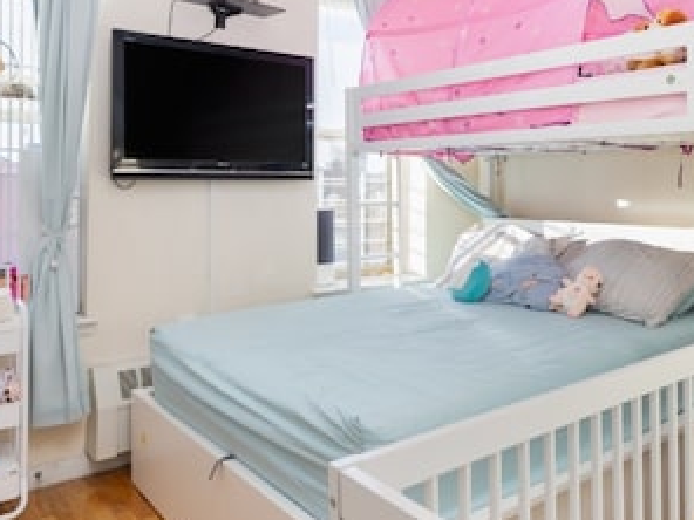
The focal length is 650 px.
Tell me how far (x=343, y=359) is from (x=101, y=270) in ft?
4.39

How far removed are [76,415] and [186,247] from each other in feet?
2.59

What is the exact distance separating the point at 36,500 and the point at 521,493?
221cm

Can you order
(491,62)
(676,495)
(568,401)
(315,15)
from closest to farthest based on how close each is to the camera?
(568,401) → (676,495) → (491,62) → (315,15)

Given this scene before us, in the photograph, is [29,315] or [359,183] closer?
[29,315]

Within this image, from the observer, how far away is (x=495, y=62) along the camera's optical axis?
7.27ft

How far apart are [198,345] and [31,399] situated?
82 cm

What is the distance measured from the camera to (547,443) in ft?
3.71

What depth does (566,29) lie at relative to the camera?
2111mm

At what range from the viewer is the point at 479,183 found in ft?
12.8

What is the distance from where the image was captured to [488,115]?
2.34 metres

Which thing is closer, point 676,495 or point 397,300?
point 676,495

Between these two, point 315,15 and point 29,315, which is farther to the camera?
point 315,15

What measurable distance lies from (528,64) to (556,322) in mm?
945

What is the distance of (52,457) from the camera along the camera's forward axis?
9.38ft

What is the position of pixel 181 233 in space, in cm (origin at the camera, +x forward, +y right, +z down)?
(305, -72, -14)

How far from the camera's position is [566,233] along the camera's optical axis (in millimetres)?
3238

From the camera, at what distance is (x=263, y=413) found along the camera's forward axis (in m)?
1.84

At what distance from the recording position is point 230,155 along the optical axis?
10.1ft

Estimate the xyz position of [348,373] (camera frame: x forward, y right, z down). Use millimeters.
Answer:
(1873, 14, 303)

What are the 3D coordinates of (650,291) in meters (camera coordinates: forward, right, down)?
(2.38, 1.14, 0.12)

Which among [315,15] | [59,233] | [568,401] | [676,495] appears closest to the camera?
[568,401]

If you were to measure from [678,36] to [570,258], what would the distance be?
1288 millimetres
